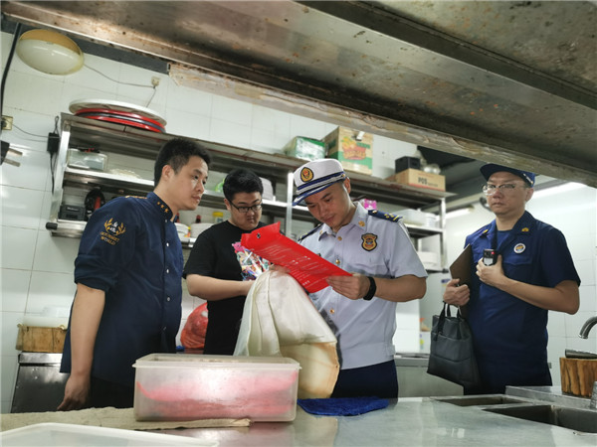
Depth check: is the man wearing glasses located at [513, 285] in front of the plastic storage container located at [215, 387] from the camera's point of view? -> no
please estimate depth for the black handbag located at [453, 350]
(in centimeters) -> 222.0 centimeters
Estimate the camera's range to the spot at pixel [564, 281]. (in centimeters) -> 220.1 centimeters
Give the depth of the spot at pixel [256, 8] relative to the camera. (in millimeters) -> 1275 millimeters
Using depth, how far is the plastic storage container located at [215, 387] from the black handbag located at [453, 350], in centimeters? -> 113.0 centimeters
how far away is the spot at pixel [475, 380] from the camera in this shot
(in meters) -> 2.170 meters
